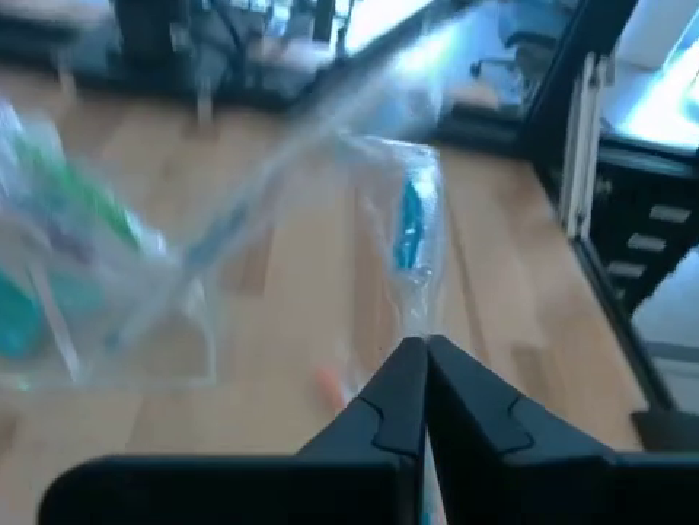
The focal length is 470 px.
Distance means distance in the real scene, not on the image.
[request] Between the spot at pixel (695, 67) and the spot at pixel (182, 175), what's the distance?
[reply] 438.8 centimeters
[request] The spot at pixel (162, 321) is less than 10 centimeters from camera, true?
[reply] no
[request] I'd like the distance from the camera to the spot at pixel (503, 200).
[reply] 39.8 centimeters
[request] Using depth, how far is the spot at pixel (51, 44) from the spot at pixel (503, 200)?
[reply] 40.8 centimeters
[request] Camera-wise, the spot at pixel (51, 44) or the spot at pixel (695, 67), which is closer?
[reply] the spot at pixel (51, 44)
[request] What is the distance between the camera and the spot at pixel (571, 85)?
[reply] 39.6 centimeters
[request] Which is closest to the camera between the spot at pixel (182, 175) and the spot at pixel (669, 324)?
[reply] the spot at pixel (182, 175)
